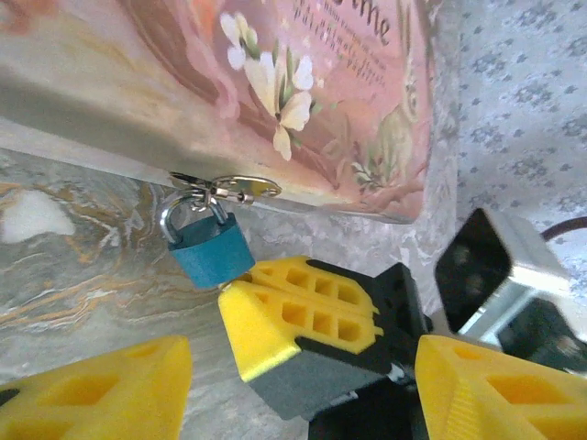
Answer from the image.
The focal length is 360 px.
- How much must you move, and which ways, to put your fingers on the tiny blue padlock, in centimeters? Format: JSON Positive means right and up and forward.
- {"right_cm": -3.1, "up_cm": 1.0, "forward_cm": 3.6}
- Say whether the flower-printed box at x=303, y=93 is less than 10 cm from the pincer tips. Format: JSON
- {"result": true}
